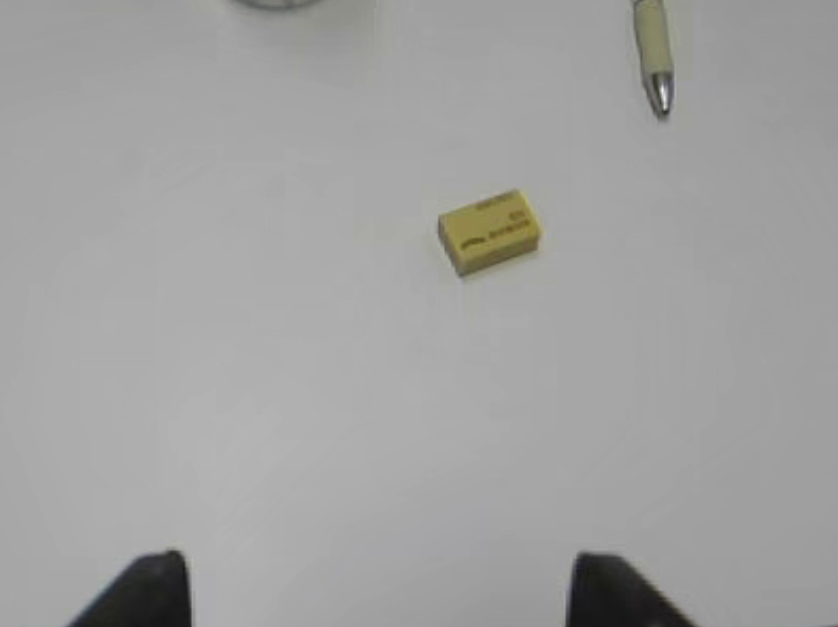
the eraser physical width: 2.3 cm.
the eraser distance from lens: 37.0 cm.
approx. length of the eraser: 3.5 cm.
